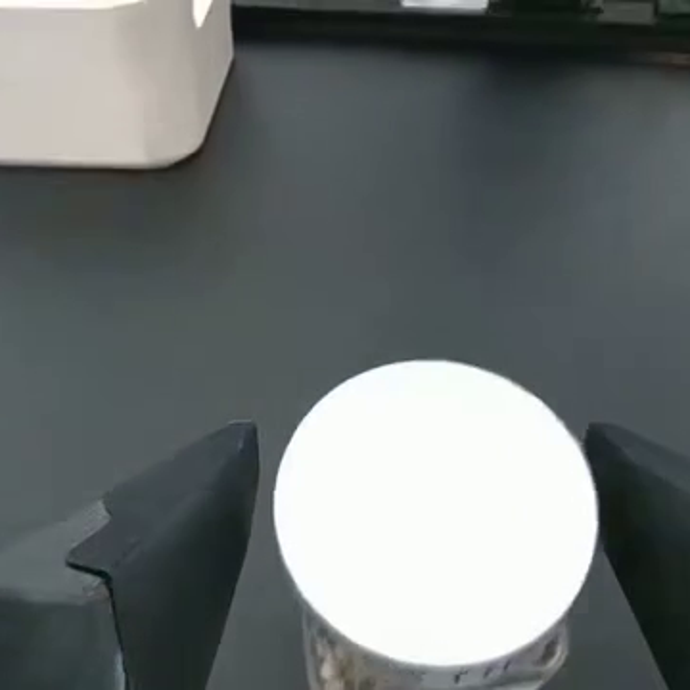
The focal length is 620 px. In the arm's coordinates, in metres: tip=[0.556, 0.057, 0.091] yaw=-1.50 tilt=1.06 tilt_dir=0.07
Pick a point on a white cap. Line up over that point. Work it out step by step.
White cap: at (437, 508)
Spot straight below the gripper: (421, 459)
Error right in the picture ≈ 0.001 m
Error up in the picture ≈ -0.019 m
Picture right, in the arm's axes = (cos(yaw), sin(yaw)) = (cos(-1.50), sin(-1.50)) = (0.071, -0.997)
Picture up, in the arm's axes = (-sin(yaw), cos(yaw)) = (0.997, 0.071)
Move = error right × picture right + error up × picture up = 0.001 × (0.071, -0.997) + (-0.019) × (0.997, 0.071) = (-0.019, -0.002) m
Target = tip + move = (0.556, 0.057) + (-0.019, -0.002) = (0.537, 0.055) m
Distance to move = √((-0.019)² + (-0.002)²) = 0.019 m
Lined up before the move (within 0.02 m)? 0.019 < 0.02, so yes
